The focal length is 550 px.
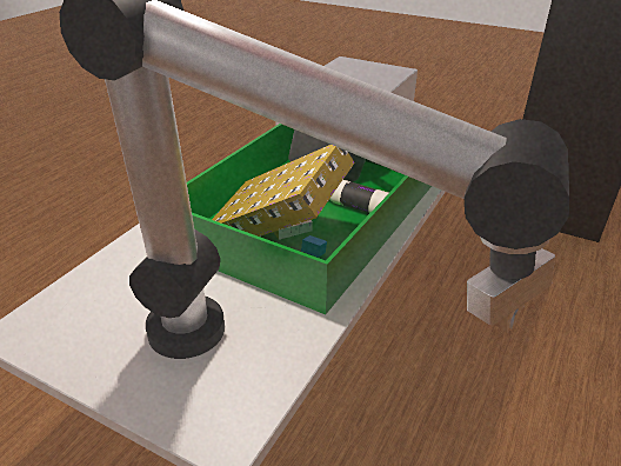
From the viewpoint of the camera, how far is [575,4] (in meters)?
1.886

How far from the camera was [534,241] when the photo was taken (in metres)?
0.582

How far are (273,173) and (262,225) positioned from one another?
6.69 inches

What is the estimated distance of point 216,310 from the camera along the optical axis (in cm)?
98.1

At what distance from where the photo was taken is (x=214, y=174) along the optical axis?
4.118 ft

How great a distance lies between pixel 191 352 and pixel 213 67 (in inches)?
19.47

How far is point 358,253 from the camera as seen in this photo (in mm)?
1079

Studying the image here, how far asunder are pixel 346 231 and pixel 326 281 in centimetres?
28.8

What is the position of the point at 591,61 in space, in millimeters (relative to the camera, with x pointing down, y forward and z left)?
(-602, 1949, -988)

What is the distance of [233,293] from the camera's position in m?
1.071

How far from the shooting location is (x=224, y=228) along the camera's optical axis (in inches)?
41.40

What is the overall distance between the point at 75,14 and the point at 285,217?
1.636 feet

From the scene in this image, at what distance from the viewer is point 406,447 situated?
1470 mm

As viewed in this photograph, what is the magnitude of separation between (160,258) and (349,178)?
25.93 inches

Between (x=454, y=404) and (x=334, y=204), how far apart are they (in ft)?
2.356

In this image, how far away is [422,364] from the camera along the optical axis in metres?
1.715

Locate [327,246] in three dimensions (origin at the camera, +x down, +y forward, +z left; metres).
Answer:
(0.030, 1.197, -0.037)

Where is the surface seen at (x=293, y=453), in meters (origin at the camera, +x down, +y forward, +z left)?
(0.589, 1.453, 0.045)
